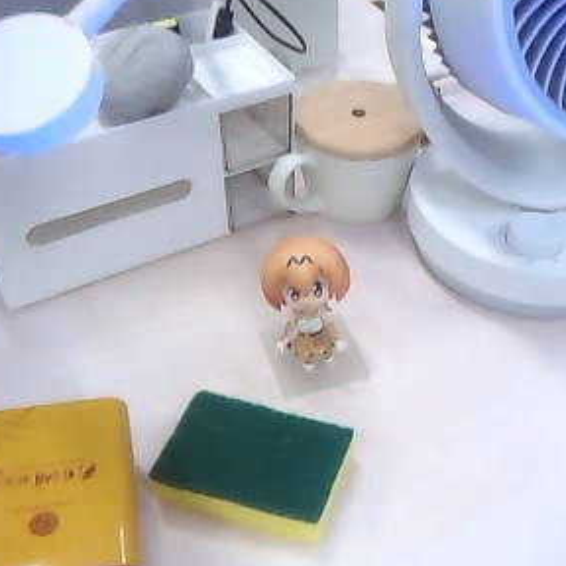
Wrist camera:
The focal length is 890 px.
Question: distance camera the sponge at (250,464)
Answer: The depth is 20.6 inches.

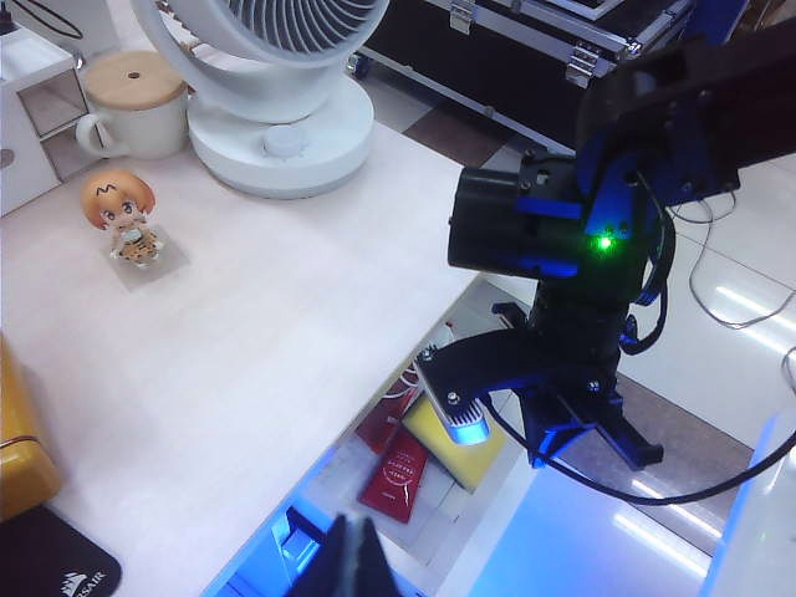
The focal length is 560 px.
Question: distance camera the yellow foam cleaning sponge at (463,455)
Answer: The depth is 23.3 inches.

